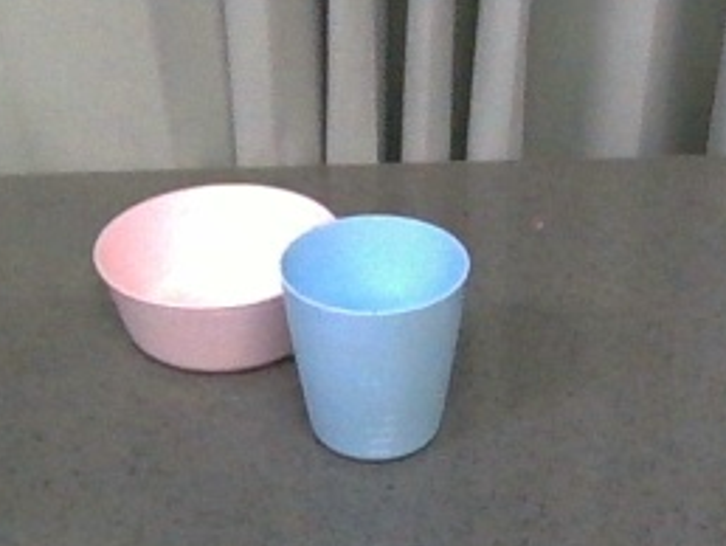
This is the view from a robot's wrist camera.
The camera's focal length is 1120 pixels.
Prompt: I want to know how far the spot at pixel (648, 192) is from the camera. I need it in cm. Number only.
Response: 69.2

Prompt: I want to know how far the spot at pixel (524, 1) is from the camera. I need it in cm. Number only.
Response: 66.9

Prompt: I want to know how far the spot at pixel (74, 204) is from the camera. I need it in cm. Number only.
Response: 68.9

